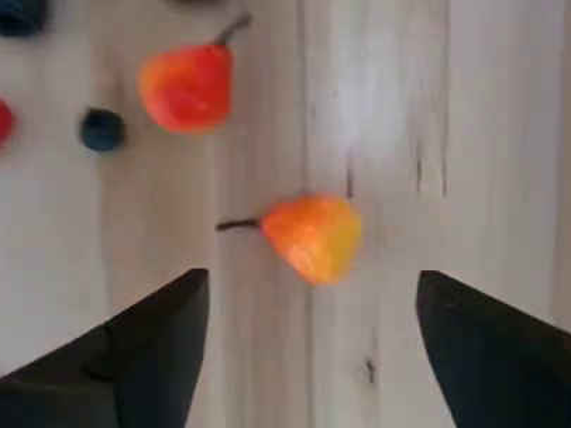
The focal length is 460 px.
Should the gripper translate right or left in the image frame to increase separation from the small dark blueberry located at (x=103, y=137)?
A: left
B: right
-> B
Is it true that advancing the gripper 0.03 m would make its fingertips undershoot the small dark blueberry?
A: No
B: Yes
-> B
